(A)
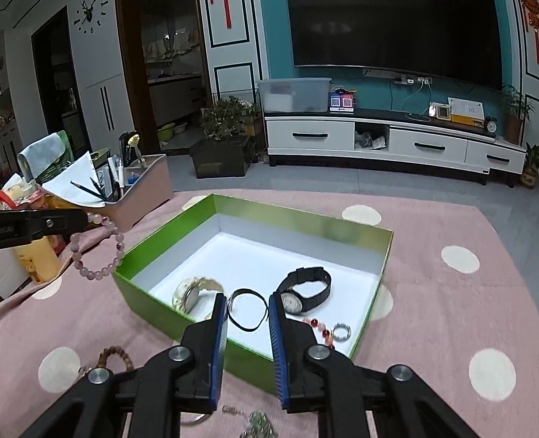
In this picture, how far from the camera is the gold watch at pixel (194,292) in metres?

0.30

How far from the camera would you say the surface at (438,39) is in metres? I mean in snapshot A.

1.35

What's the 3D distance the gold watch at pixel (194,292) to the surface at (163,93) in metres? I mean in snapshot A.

3.27

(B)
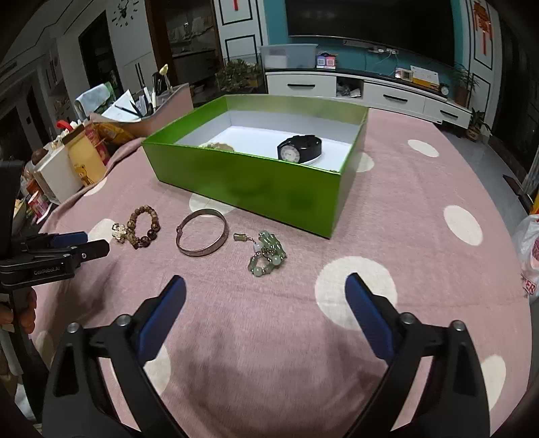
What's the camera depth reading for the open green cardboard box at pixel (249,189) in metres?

0.20

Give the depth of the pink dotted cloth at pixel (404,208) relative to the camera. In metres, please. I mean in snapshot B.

0.20

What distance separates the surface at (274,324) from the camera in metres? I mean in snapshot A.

0.10

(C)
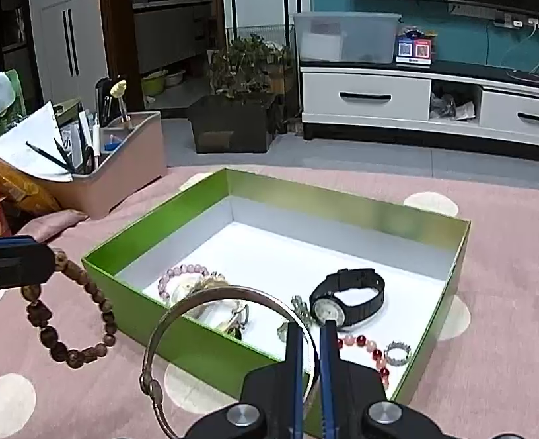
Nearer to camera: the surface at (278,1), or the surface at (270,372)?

surface at (270,372)

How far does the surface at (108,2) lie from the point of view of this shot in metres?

2.27

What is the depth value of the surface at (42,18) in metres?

2.45

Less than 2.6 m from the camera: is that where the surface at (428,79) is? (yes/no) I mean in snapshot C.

yes

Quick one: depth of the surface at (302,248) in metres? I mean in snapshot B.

0.19

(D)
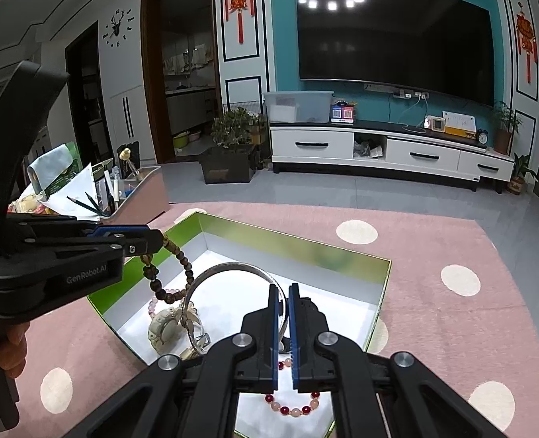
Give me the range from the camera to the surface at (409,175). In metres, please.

1.59

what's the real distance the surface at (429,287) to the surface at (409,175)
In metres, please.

1.61

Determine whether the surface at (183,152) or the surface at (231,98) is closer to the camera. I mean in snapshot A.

surface at (231,98)

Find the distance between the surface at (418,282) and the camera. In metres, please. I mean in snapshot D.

0.28

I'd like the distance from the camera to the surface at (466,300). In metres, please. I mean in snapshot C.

0.34

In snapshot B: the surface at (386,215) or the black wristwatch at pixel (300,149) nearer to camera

surface at (386,215)

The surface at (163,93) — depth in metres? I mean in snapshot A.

2.88

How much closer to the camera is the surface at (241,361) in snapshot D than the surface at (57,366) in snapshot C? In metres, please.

0.24

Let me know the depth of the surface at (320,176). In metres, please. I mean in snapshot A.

1.76

